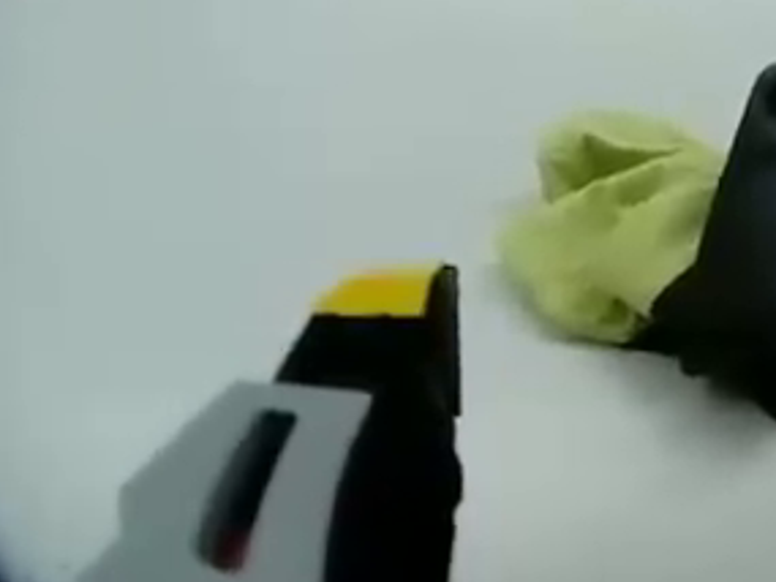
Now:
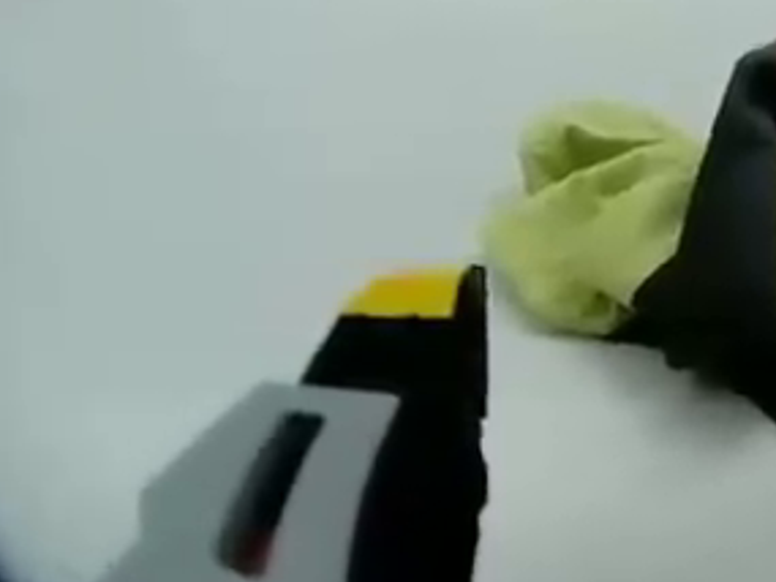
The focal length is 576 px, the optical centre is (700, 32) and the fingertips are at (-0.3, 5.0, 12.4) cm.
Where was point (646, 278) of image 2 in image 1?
[665, 287]
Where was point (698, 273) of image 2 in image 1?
[717, 283]
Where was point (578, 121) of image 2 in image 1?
[596, 130]
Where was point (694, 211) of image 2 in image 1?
[714, 221]
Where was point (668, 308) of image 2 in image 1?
[686, 318]
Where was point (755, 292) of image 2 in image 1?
[773, 303]
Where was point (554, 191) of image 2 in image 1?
[572, 200]
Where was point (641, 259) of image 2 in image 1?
[659, 268]
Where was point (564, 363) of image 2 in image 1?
[580, 369]
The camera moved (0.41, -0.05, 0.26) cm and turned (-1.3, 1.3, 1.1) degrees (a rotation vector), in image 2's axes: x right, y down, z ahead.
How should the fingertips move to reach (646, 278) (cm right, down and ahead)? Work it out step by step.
Same point in image 1: (665, 287)
Lens distortion: too large to triangulate
Depth ≈ 19.8 cm
Right of the camera ≈ -2.0 cm
Down from the camera ≈ 9.1 cm
From the fingertips = (right, down, depth) - fingertips = (-2.0, 9.1, 19.8) - (-0.3, 5.0, 12.4) = (-1.7, 4.1, 7.4) cm
Between the fingers? no
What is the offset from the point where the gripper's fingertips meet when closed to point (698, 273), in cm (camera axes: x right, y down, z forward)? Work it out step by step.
Same point in image 1: (717, 283)
Lens distortion: too large to triangulate
Depth ≈ 19.1 cm
Right of the camera ≈ -0.1 cm
Down from the camera ≈ 8.6 cm
From the fingertips = (right, down, depth) - fingertips = (-0.1, 8.6, 19.1) - (-0.3, 5.0, 12.4) = (0.2, 3.6, 6.7) cm
Between the fingers? no
